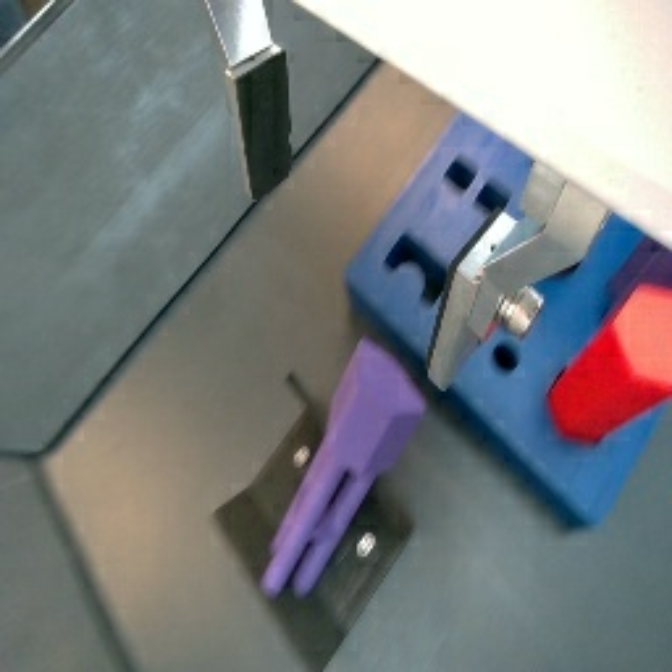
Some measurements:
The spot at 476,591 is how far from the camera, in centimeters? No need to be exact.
The range from the camera to the spot at 476,591 is 31 cm.
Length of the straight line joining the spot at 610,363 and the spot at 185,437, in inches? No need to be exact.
Going straight from the spot at 610,363 to the spot at 185,437 covers 13 in.
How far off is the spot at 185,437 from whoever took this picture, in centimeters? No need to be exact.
The camera sees the spot at 185,437 at a depth of 39 cm.
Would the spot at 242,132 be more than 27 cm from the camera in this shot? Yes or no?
No
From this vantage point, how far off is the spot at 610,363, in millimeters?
In camera coordinates, the spot at 610,363 has a depth of 210 mm.
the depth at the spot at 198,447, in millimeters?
Relative to the camera, the spot at 198,447 sits at a depth of 380 mm.
